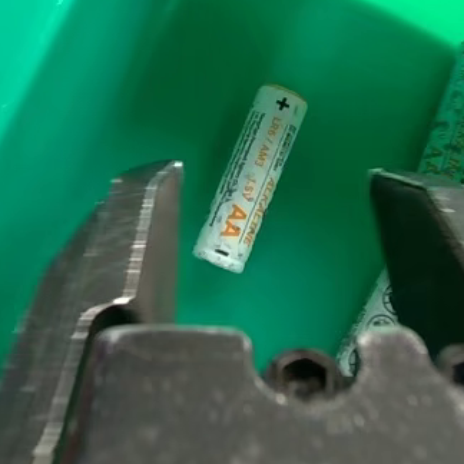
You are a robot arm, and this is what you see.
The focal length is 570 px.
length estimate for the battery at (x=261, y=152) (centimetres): 5.1
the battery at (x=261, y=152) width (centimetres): 1.4
